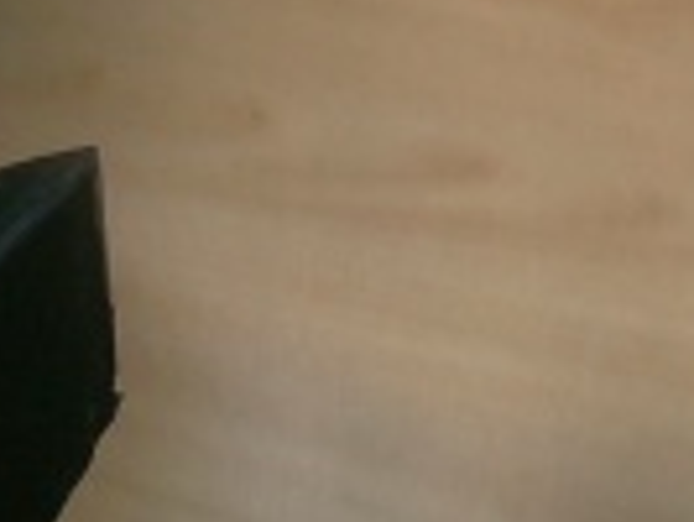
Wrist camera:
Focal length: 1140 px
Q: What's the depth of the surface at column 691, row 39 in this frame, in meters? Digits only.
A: 0.238
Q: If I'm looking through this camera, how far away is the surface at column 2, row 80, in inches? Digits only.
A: 10.0
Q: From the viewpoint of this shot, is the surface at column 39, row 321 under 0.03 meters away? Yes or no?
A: No
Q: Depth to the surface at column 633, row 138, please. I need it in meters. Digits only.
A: 0.222
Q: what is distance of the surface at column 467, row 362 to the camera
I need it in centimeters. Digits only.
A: 19.5
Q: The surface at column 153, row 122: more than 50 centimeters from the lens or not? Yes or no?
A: No
